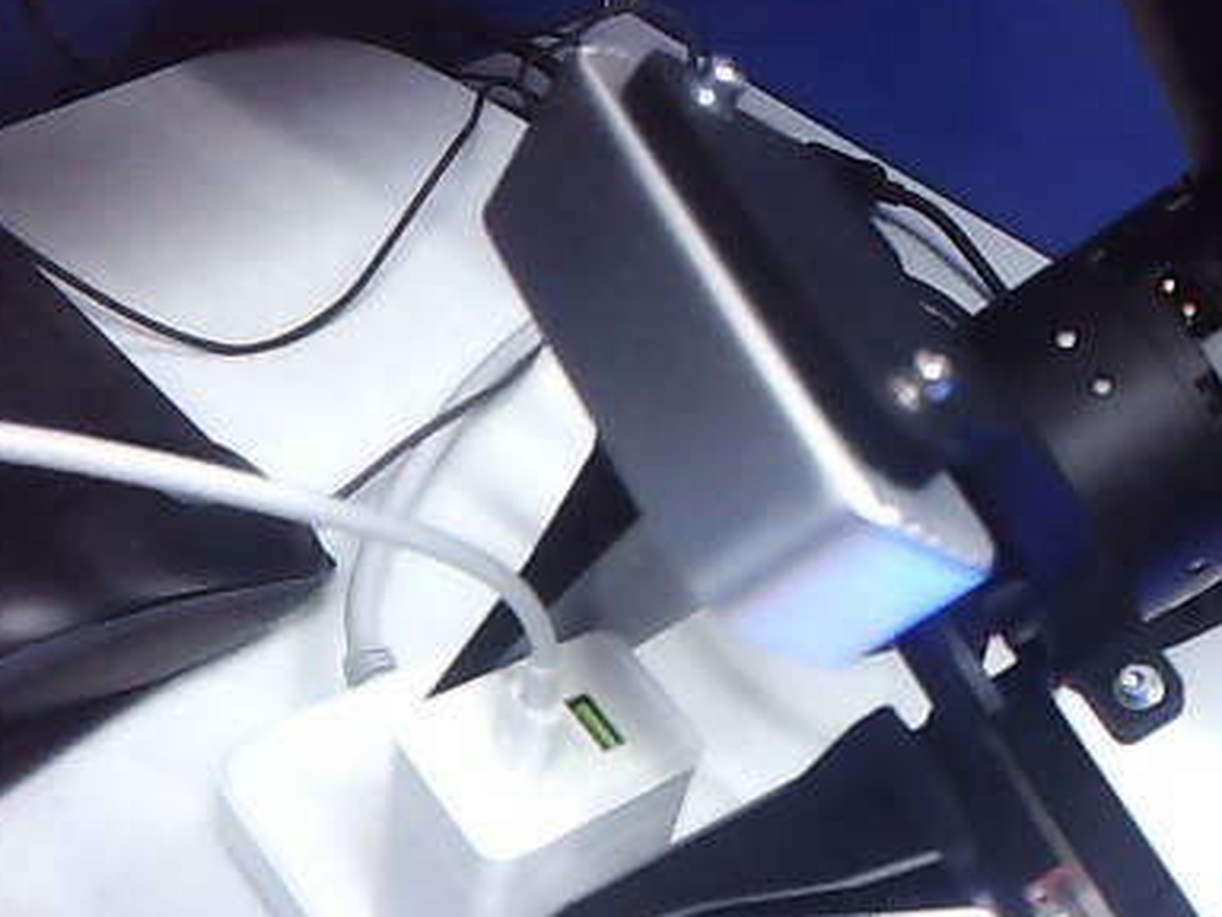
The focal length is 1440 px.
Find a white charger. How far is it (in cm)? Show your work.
Position in the image: (517, 823)
Endpoints: (400, 726), (594, 887)
Apparent span = sqrt((594 - 400)**2 + (887 - 726)**2) = 252 px
Actual span ~ 4.2 cm
Depth = focal length * actual span / apparent span = 1440 * 4.2 / 252 = 24.0 cm
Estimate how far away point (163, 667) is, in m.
0.33
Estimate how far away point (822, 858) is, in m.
0.21
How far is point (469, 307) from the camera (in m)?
0.45
